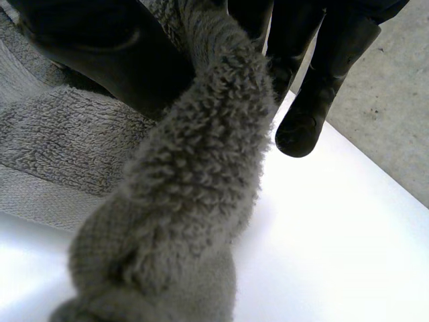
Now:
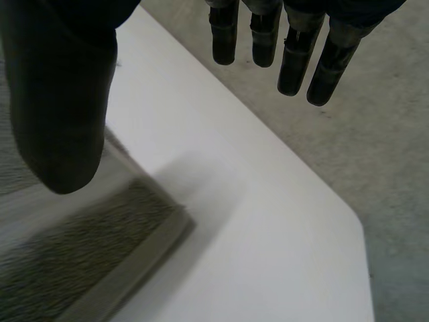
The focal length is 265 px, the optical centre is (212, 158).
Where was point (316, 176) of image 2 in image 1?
out of view
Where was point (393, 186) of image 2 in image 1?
out of view
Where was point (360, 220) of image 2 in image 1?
out of view
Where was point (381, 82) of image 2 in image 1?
out of view
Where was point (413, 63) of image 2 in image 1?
out of view
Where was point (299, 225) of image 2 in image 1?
out of view
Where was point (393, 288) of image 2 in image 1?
out of view
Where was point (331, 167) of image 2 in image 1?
out of view
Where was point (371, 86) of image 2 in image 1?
out of view
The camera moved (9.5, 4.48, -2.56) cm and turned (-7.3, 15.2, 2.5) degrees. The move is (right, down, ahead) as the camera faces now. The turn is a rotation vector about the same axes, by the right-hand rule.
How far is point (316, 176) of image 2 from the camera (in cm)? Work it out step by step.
Same point in image 1: out of view, so can't triangulate
Estimated depth ≈ 60.4 cm
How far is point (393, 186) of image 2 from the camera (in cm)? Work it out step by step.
Same point in image 1: out of view, so can't triangulate
Estimated depth ≈ 55.9 cm
